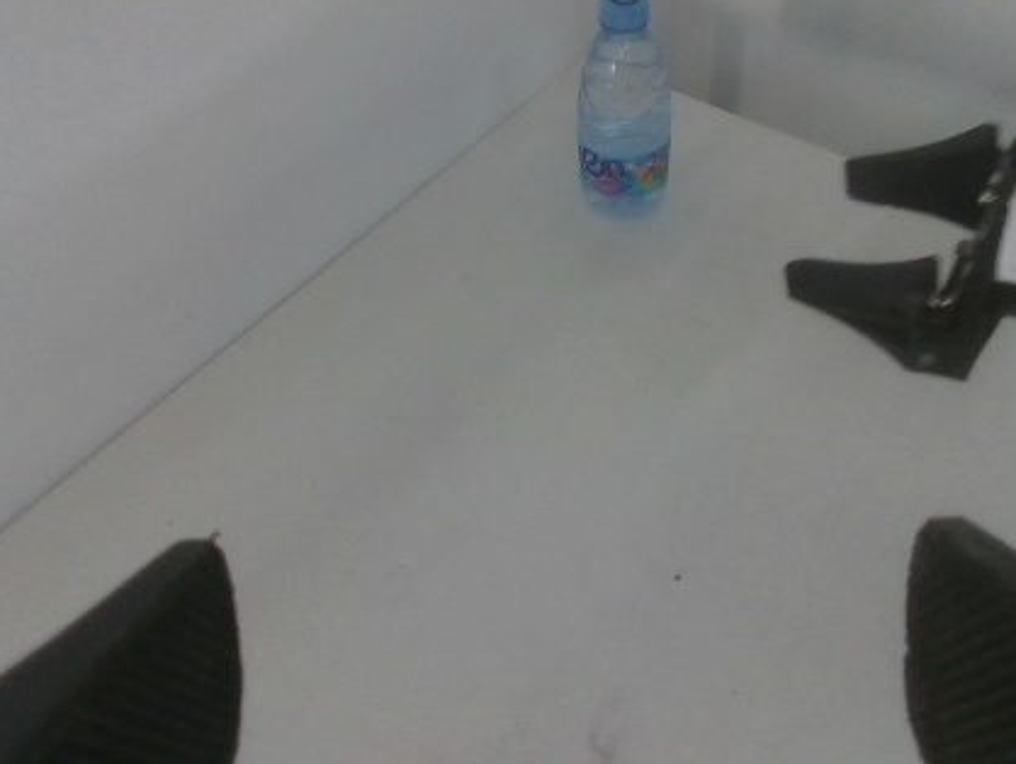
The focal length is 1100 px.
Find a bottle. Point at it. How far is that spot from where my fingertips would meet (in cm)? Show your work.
Where the fingertips would meet: pixel (571, 615), depth ≈ 11.9 cm
Bottle: pixel (623, 88), depth ≈ 71.7 cm
Forward = object depth - fingertip depth = 71.7 - 11.9 = 59.8 cm
Right of the fingertips ≈ 5.4 cm
Down from the fingertips ≈ -18.7 cm
Distance = sqrt(forward^2 + right^2 + down^2) = sqrt(59.8^2 + 5.4^2 + (-18.7)^2) = 62.9 cm
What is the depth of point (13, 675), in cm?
9.0
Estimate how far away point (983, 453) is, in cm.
64.6
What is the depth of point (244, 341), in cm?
78.0
